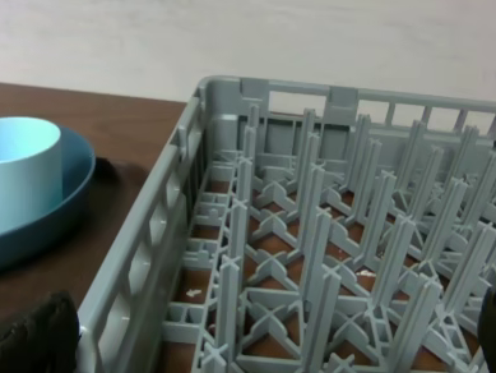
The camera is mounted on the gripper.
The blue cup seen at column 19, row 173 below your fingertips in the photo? no
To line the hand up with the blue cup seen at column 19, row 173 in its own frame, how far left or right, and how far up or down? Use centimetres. left by 17.2 and down by 4.7
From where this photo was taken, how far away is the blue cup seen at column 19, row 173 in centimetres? 28.2
